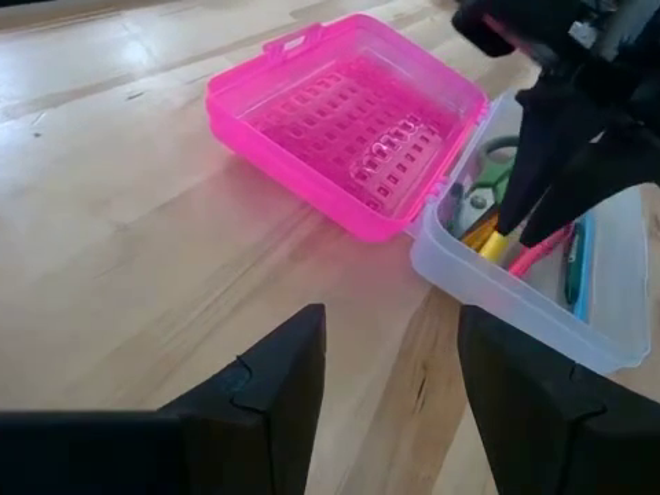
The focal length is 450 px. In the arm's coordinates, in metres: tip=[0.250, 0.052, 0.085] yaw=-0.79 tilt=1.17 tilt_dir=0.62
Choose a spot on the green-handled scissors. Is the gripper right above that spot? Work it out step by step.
Green-handled scissors: at (492, 176)
Spot straight below the gripper: (303, 460)
Error right in the image: about 0.117 m
Error up in the image: about 0.208 m
Image right, in the arm's axes = (cos(yaw), sin(yaw)) = (cos(-0.79), sin(-0.79)) = (0.704, -0.710)
Image up, in the arm's axes = (-sin(yaw), cos(yaw)) = (0.710, 0.704)
Move = error right * image right + error up * image up = 0.117 * (0.704, -0.710) + 0.208 * (0.710, 0.704) = (0.230, 0.063) m
Goal = tip + move = (0.250, 0.052) + (0.230, 0.063) = (0.480, 0.115) m
Length of the move = sqrt(0.230^2 + 0.063^2) = 0.238 m
Lined up (within 0.02 m)? 0.238 >= 0.02, so no
